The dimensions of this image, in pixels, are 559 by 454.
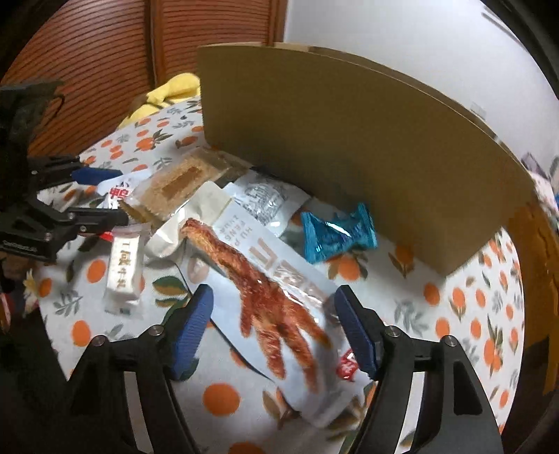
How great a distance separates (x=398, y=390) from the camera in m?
0.042

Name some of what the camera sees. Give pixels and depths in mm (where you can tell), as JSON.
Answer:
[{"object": "box", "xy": [349, 147], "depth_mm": 139}, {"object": "blue foil candy", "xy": [335, 234], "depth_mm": 150}, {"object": "wooden slatted wall", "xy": [87, 63]}, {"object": "white chicken-foot packet", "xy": [273, 300], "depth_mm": 119}, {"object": "silver packet", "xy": [266, 203], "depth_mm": 160}]

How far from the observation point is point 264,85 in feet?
0.459

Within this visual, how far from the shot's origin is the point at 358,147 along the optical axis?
0.135 metres

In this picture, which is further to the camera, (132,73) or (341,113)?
(132,73)

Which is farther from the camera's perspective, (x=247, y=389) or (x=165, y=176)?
(x=165, y=176)

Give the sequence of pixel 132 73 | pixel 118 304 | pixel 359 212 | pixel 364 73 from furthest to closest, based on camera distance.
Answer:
pixel 132 73 → pixel 359 212 → pixel 118 304 → pixel 364 73

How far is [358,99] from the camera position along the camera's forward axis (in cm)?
11.0

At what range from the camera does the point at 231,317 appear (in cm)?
11.6

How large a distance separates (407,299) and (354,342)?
0.089m

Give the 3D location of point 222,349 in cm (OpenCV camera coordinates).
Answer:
(-3.0, 6.8, 10.9)

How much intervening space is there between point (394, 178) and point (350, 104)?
6.0cm

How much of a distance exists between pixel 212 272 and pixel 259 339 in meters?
0.049

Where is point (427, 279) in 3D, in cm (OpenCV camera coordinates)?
(13.2, 4.1, 14.8)

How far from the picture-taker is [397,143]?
114 millimetres

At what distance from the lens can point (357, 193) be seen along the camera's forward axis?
162 mm

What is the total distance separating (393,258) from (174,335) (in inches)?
6.50

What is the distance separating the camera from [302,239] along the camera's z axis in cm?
16.3
